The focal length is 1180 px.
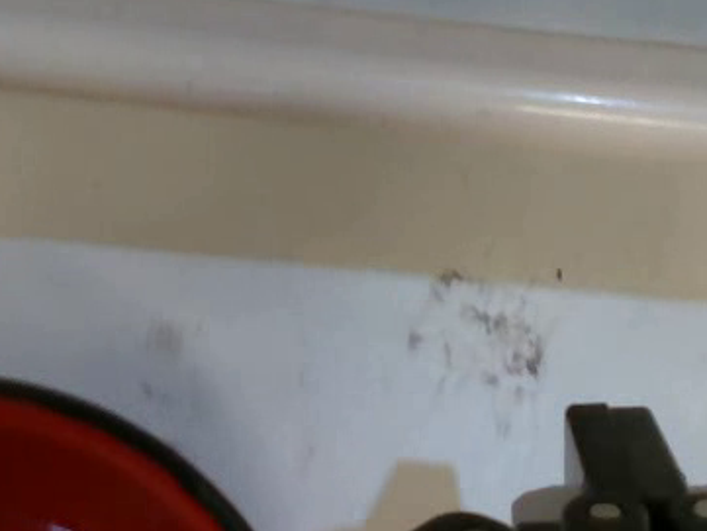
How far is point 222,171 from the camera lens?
307mm

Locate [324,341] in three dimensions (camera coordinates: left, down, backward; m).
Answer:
(0.007, 0.019, -0.299)

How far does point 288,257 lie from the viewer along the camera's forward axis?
0.994 feet

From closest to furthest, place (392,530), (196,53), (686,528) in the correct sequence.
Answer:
1. (686,528)
2. (196,53)
3. (392,530)

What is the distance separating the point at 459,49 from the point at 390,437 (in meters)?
0.119

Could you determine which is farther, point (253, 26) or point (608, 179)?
point (608, 179)

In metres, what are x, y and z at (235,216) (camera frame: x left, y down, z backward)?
(0.030, -0.013, -0.304)

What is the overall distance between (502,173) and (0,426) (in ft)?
0.470

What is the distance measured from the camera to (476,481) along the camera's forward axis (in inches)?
11.57

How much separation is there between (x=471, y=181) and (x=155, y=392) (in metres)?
0.097

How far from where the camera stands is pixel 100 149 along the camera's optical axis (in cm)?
30.6

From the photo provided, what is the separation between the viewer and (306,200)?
30.6cm

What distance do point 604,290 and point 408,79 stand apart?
4.79 inches

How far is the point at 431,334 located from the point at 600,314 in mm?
44

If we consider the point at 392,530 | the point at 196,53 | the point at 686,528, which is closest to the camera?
the point at 686,528

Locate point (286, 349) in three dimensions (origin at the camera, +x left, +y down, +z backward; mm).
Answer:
(17, 21, -298)

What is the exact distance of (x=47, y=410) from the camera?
233mm

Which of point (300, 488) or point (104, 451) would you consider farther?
point (300, 488)

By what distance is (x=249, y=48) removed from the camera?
8.03 inches

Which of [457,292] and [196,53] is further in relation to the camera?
[457,292]

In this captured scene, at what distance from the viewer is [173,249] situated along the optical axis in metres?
0.302

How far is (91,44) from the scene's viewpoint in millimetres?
203

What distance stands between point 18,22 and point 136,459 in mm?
85
